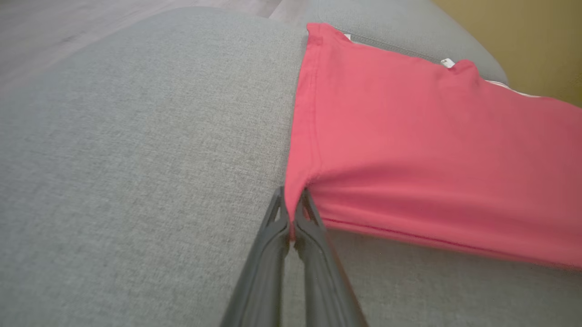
So is the red cloth near (409, 149) further from the camera than 330 mm, would you say? Answer yes or no. Answer: no
Compute the depth of the point at (375, 257) in camera coordinates. Measure in mm. Roughly is fine. Answer: 130 mm
Need depth of the point at (65, 152) from the camera. Measure in mm. Roughly is fine. Answer: 135 mm
What's the depth to the point at (354, 255) in mm? Roughly is fine. Answer: 129 mm
Pick the farther one: the point at (480, 91) or the point at (110, 180). Answer: the point at (480, 91)
